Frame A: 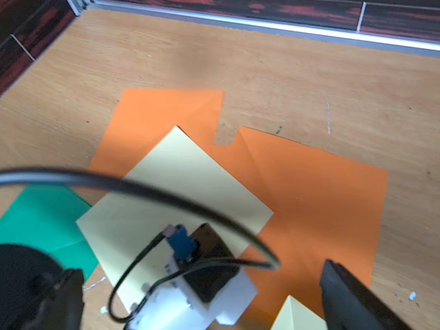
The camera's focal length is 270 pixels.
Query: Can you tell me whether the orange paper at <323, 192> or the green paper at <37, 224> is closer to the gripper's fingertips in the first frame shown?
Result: The orange paper
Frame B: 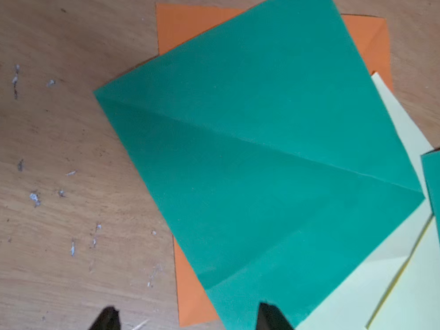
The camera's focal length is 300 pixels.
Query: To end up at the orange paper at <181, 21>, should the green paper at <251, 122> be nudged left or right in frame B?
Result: Left
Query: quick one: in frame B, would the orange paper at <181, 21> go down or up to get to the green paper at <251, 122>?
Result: Down
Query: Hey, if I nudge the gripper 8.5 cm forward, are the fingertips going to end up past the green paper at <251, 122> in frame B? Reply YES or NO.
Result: NO
